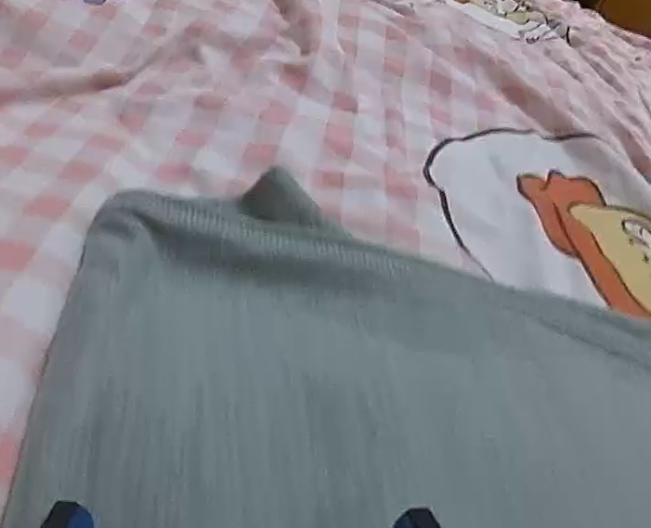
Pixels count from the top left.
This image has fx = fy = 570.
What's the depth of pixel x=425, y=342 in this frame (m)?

0.184 metres

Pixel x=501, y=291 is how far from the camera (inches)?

8.6 inches

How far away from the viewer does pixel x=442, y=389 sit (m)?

0.169 metres

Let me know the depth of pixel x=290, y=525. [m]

0.123 metres

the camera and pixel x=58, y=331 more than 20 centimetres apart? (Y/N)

N

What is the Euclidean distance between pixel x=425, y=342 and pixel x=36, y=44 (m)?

0.291 metres

